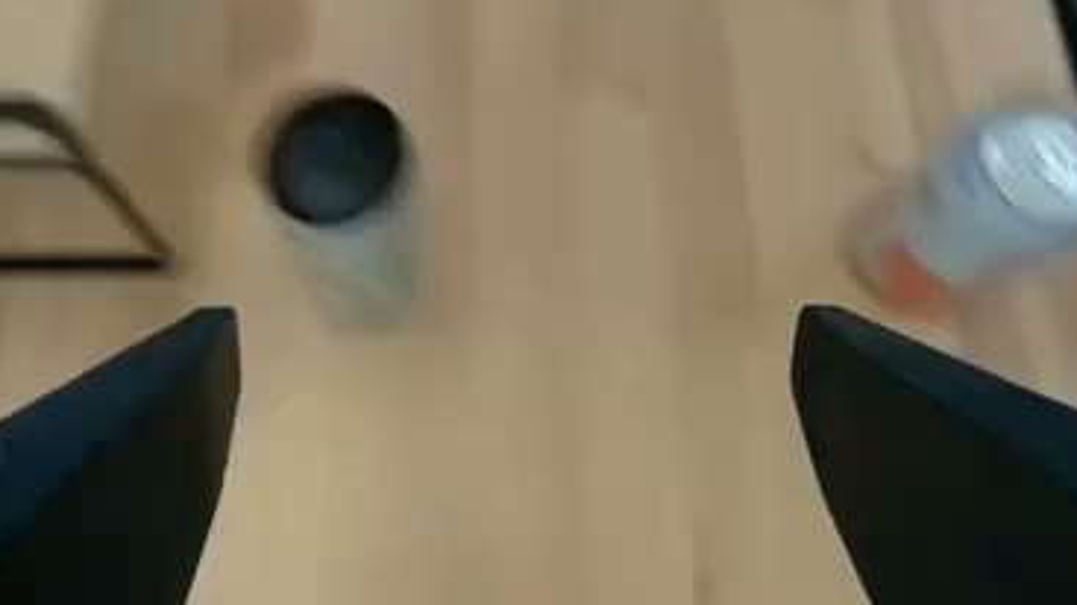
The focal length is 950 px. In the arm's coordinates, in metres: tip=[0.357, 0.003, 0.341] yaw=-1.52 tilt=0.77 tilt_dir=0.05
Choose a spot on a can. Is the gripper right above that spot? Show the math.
Can: at (1019, 189)
Spot straight below the gripper: (447, 544)
Gap right in the image: about 0.219 m
Gap up in the image: about 0.118 m
Image right, in the arm's axes = (cos(yaw), sin(yaw)) = (cos(-1.52), sin(-1.52)) = (0.051, -0.999)
Image up, in the arm's axes = (-sin(yaw), cos(yaw)) = (0.999, 0.051)
Move = gap right * image right + gap up * image up = 0.219 * (0.051, -0.999) + 0.118 * (0.999, 0.051) = (0.129, -0.213) m
Goal = tip + move = (0.357, 0.003) + (0.129, -0.213) = (0.486, -0.210) m
Length of the move = sqrt(0.129^2 + (-0.213)^2) = 0.249 m
Lined up (within 0.02 m)? 0.249 >= 0.02, so no
